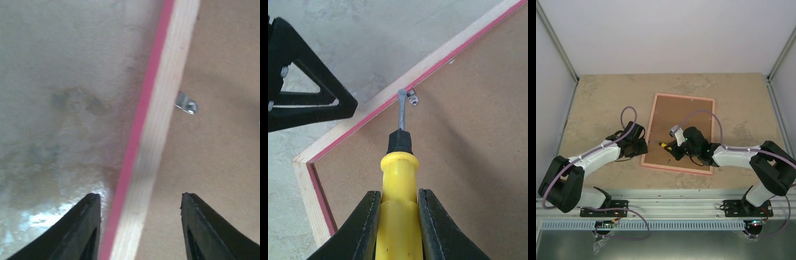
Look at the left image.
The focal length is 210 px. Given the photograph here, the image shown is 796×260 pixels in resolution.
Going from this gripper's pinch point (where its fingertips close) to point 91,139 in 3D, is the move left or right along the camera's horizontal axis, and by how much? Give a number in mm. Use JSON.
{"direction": "left", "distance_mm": 27}

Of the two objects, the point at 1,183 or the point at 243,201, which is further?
the point at 243,201

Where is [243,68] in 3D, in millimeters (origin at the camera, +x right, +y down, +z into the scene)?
(73, -40, 132)

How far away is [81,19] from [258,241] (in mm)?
192

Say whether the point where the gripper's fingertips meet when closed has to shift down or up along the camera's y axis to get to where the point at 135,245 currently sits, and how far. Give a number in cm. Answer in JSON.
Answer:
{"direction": "down", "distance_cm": 3.2}

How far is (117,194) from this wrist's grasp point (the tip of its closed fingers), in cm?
3.2

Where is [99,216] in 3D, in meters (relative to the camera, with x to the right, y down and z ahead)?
(-0.014, 0.040, 0.099)

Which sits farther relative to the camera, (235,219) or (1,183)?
(235,219)

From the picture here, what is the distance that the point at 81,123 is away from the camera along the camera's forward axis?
119mm

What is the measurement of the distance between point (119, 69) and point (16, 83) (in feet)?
0.177

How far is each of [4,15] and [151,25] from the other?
76 millimetres

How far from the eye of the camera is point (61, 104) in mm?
115

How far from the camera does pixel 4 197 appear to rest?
0.112 m

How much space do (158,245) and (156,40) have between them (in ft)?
0.417

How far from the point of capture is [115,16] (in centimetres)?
11.7

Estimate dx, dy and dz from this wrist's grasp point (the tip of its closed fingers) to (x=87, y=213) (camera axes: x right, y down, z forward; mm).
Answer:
(-21, -5, -20)

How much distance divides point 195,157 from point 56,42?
10.4cm

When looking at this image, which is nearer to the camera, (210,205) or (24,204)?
(24,204)

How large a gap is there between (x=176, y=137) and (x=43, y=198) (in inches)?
3.27

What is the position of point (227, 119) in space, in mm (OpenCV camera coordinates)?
(63, -7, 134)

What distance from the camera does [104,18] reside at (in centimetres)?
11.6

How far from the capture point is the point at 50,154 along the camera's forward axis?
11.6 cm

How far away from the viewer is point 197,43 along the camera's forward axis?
122 mm

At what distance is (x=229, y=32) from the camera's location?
12.6 centimetres

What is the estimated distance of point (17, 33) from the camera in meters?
0.106
